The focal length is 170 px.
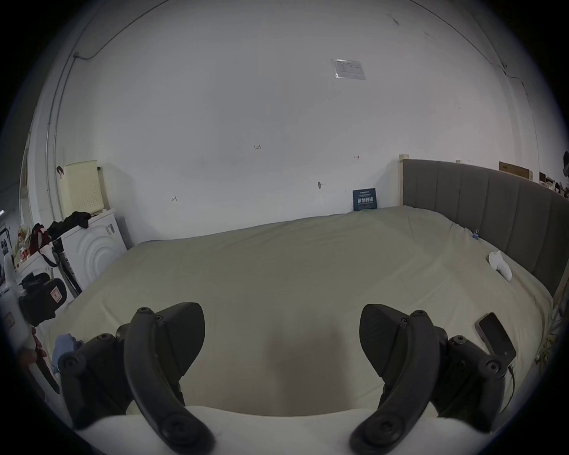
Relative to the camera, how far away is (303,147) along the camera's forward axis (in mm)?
932

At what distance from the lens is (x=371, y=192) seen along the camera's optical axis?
103.5 cm

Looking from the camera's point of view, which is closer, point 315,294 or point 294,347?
point 294,347

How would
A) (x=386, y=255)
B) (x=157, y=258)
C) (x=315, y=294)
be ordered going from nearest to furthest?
(x=315, y=294) → (x=386, y=255) → (x=157, y=258)

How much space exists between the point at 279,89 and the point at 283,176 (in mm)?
565

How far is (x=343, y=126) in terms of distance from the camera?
885 millimetres

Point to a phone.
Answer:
(495, 336)

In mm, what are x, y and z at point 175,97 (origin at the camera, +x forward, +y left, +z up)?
(752, 739, 880)

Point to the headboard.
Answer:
[493,196]

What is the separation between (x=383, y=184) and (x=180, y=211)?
1422 millimetres

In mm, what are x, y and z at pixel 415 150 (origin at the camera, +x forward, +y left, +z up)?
(917, -966, 578)

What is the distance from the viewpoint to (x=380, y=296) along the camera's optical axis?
35.4 cm

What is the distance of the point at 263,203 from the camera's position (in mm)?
1039

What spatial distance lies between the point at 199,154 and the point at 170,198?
37.7 cm

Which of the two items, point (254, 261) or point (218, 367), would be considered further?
point (254, 261)

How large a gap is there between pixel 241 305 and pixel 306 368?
235mm

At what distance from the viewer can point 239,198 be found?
1.02 metres

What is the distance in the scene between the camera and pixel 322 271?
1.622ft

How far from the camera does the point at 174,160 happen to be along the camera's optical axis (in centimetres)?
91.4
